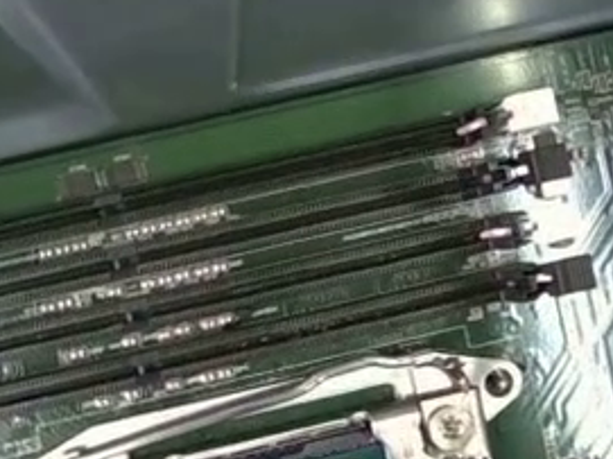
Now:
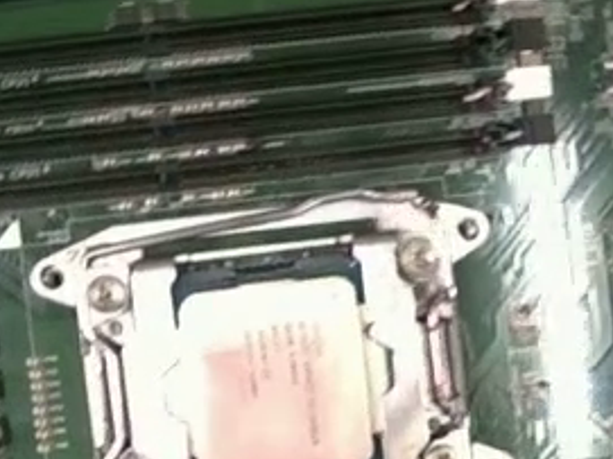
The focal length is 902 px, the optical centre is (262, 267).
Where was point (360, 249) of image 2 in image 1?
[379, 425]
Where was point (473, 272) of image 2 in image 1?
[510, 431]
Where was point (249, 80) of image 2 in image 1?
[229, 243]
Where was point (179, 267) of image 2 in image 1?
out of view
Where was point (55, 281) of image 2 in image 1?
out of view
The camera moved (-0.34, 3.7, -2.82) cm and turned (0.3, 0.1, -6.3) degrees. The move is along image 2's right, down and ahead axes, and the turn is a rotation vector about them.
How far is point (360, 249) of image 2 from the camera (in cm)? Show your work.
Match in image 1: (379, 425)
Lens distortion: small
With the camera's turn undone = (379, 425) rotated by (-0.3, -0.1, 6.3) degrees = (359, 442)
Shift in y = 442 - 249 = 193 px
Pixels from centre = 442 - 267 = 175 px
Depth = (focal length · move down - pixels from centre · move ahead) / shift = (902 · 3.7 - 175 · (-2.82)) / 193 = (3337.4 - (-493.5)) / 193 = 3830.9 / 193 = 19.8 cm
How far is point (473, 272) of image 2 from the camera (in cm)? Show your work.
Match in image 1: (510, 431)
Lens distortion: small
With the camera's turn undone = (510, 431) rotated by (-0.3, -0.1, 6.3) degrees = (489, 462)
Shift in y = 462 - 272 = 190 px
Pixels from centre = 462 - 267 = 195 px
Depth = (focal length · move down - pixels from centre · move ahead) / shift = (902 · 3.7 - 195 · (-2.82)) / 190 = (3337.4 - (-549.9)) / 190 = 3887.3 / 190 = 20.5 cm
